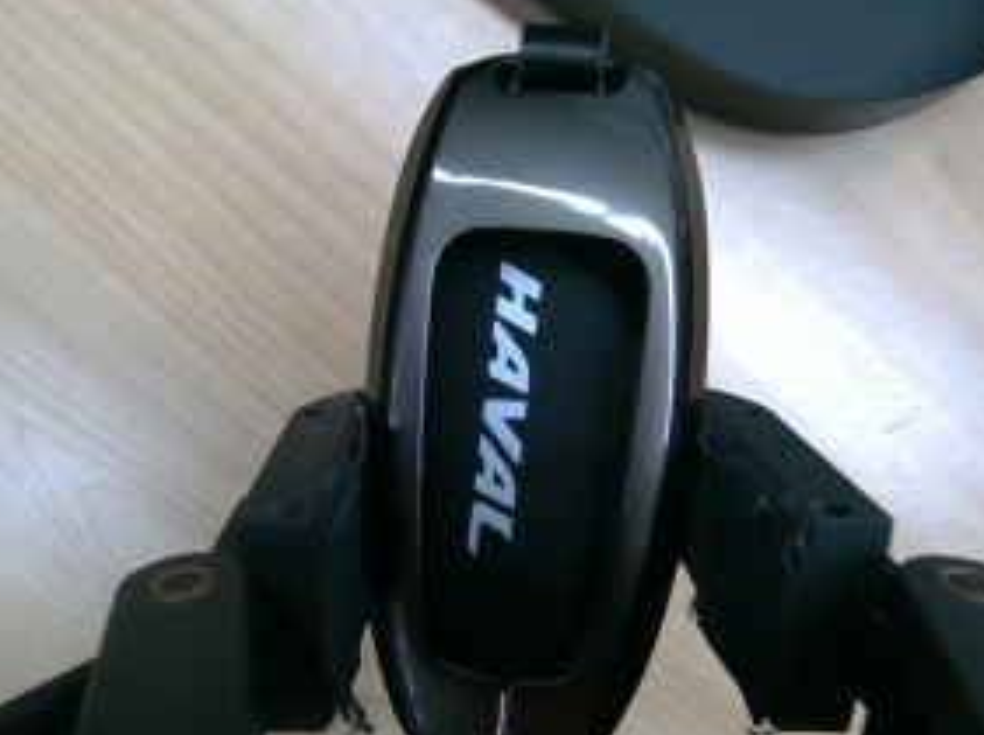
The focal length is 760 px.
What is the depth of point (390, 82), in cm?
21.9
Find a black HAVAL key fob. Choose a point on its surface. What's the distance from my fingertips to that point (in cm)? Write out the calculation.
Where the fingertips would meet: pixel (517, 449), depth ≈ 11.2 cm
Black HAVAL key fob: pixel (537, 327), depth ≈ 8.8 cm
Ahead = object depth - fingertip depth = 8.8 - 11.2 = -2.4 cm
Right of the fingertips ≈ 0.0 cm
Down from the fingertips ≈ -1.6 cm
Distance = √(ahead² + right² + down²) = √((-2.4)² + 0.0² + (-1.6)²) = 2.9 cm
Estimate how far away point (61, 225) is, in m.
0.227
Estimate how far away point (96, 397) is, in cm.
22.8
